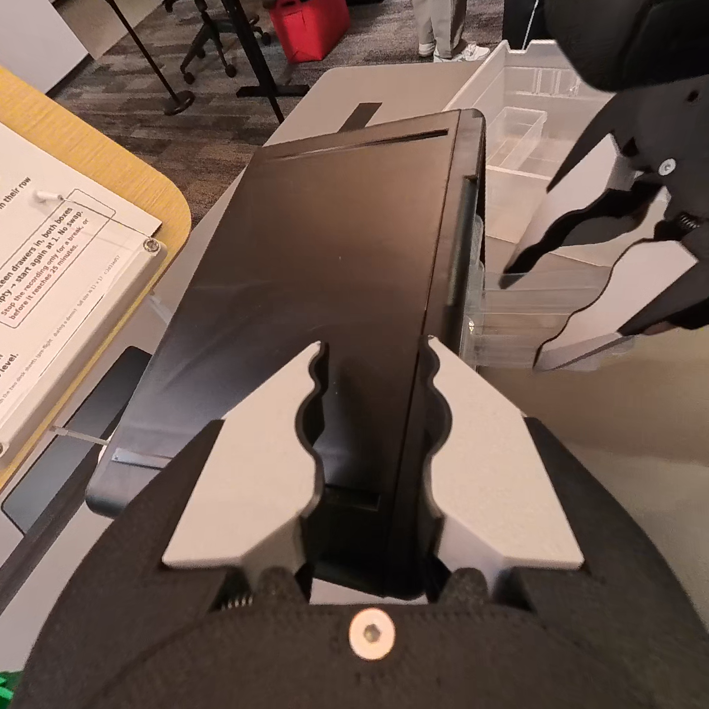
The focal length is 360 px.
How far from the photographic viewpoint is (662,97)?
0.146 metres

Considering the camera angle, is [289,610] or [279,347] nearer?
[289,610]

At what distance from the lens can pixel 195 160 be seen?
7.591ft

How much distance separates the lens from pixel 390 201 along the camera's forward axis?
20.5 cm

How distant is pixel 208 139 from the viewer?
94.38 inches

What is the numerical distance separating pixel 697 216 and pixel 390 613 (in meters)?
0.175

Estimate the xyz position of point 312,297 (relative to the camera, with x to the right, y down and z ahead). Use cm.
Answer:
(-2.1, -2.8, 18.7)

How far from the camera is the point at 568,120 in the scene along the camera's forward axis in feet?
1.550

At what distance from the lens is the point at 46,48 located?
11.732 feet

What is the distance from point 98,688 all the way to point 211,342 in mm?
161

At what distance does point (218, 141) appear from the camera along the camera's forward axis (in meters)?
2.335

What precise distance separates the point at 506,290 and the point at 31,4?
5.124 m

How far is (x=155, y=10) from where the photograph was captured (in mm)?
4225

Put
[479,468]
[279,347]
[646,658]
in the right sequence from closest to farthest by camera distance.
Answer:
[646,658] < [479,468] < [279,347]

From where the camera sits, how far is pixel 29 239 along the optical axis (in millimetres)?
313

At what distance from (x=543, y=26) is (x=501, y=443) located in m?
1.709

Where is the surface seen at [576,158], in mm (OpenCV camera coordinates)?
(113, -99, 187)

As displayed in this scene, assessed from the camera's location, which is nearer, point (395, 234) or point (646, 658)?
point (646, 658)

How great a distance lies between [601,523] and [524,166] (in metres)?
0.541

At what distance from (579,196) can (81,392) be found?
0.626 meters

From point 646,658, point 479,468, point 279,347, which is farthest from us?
point 279,347

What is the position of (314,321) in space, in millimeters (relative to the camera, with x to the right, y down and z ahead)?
(-19, -15, 178)

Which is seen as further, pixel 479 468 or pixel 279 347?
pixel 279 347
